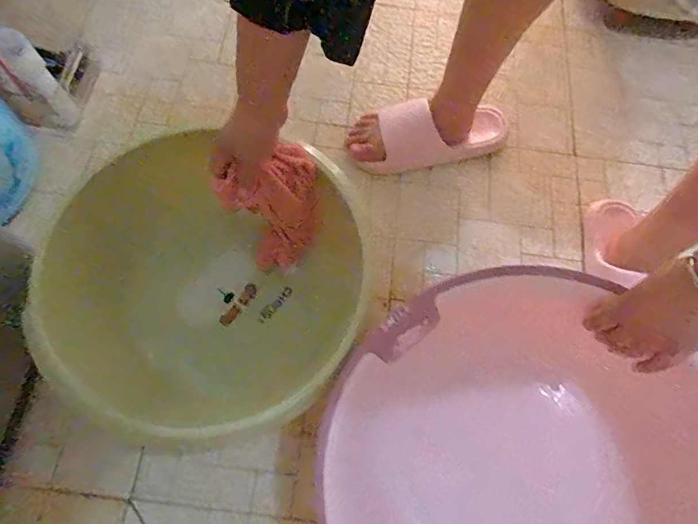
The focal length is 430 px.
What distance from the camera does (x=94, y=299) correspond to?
1.719 ft

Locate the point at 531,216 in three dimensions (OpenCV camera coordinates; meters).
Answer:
(0.296, -0.073, 0.708)

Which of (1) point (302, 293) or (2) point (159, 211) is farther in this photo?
(1) point (302, 293)

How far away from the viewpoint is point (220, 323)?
60.5 centimetres

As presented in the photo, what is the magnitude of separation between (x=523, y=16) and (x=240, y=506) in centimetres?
71.4

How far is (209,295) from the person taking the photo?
1.989ft

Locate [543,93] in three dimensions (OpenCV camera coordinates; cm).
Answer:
(35.8, -30.9, 80.9)

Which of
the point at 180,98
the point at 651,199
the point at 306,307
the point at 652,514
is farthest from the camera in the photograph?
the point at 180,98

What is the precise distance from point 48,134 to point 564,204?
0.833m

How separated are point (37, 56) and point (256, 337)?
53.2 cm

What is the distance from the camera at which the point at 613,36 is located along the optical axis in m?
0.842

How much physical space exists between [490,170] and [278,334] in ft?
1.455

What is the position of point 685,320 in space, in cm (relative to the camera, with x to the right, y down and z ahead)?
(31.3, 5.4, 40.5)

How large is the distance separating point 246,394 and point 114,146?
504 mm

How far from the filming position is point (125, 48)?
767 millimetres

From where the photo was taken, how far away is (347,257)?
0.660 meters

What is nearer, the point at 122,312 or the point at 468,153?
the point at 122,312

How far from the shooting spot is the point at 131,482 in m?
0.548

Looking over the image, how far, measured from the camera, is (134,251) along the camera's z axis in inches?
21.72

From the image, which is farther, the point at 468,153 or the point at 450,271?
the point at 468,153

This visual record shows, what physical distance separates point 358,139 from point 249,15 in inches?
13.86

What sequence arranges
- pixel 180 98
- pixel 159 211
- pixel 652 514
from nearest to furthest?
1. pixel 652 514
2. pixel 159 211
3. pixel 180 98

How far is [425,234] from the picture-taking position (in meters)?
0.684
